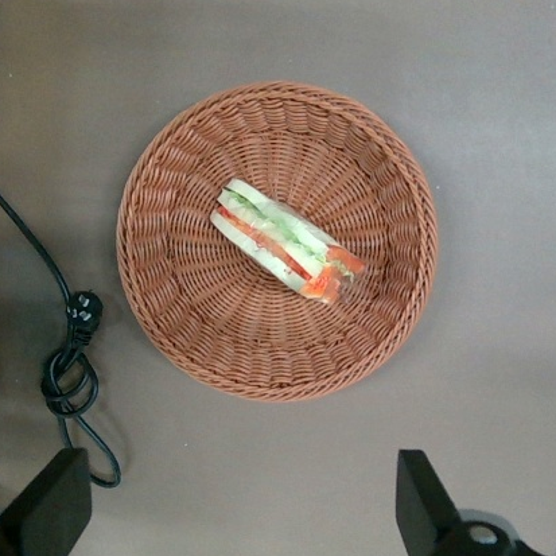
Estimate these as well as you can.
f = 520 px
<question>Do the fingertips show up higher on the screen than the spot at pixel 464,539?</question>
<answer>Yes.</answer>
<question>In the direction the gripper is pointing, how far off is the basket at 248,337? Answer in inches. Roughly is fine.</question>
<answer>15in along the approach axis.</answer>
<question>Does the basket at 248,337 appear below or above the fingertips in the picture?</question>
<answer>In the picture, the basket at 248,337 is above the fingertips.</answer>
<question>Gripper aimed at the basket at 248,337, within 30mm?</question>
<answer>No.</answer>
